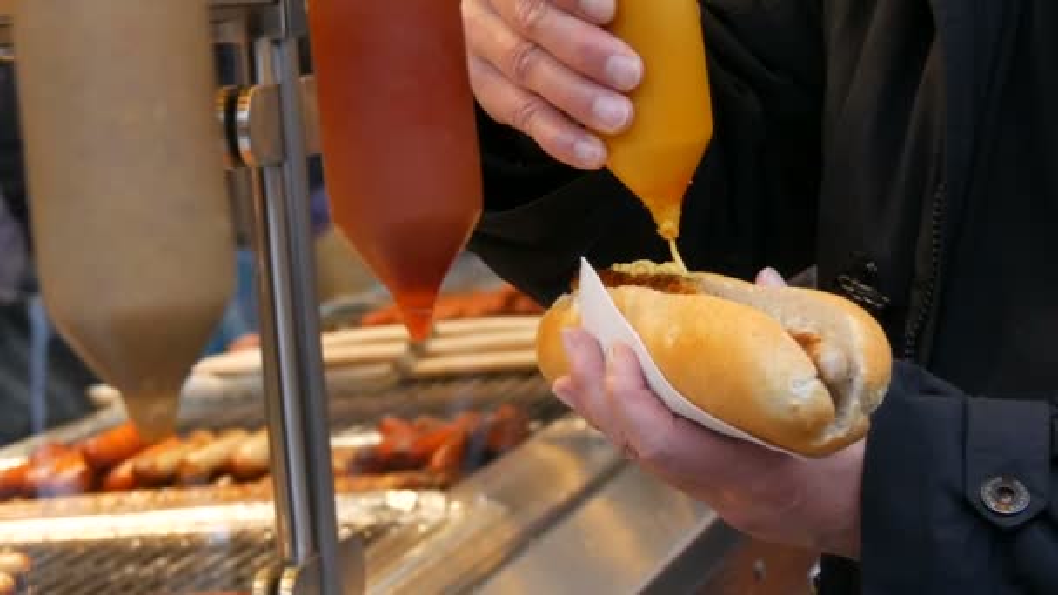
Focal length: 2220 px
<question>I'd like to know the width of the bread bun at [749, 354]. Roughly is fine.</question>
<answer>2 inches</answer>
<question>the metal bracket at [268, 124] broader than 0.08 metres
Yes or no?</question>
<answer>No</answer>
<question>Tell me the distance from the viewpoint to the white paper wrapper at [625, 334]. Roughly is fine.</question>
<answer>35 inches</answer>
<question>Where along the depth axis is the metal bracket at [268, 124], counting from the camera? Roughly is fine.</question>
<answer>39 inches</answer>
